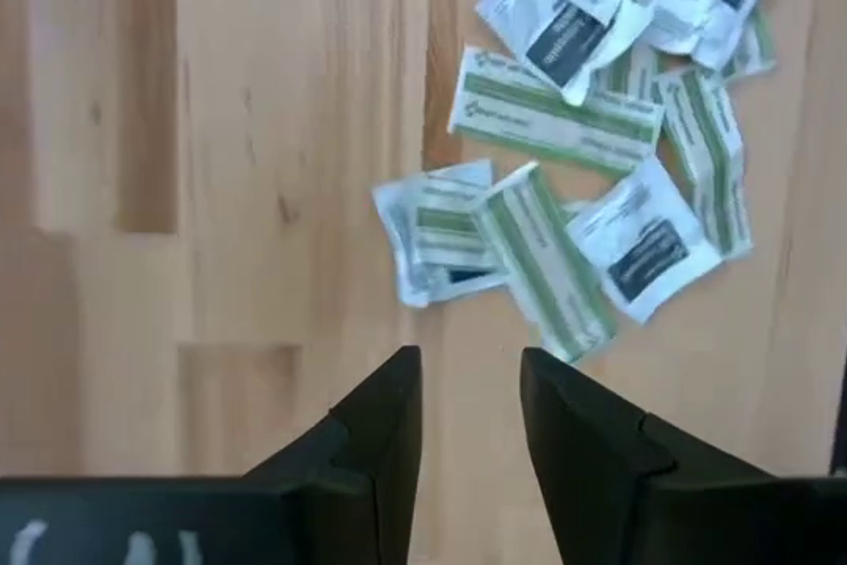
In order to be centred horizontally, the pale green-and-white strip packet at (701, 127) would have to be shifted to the left.
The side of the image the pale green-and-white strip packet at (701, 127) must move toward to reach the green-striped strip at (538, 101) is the left.
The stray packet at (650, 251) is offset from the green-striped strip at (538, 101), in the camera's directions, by 0.052 m right, 0.058 m down and 0.020 m forward.
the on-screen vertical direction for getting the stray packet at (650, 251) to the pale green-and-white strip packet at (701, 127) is up
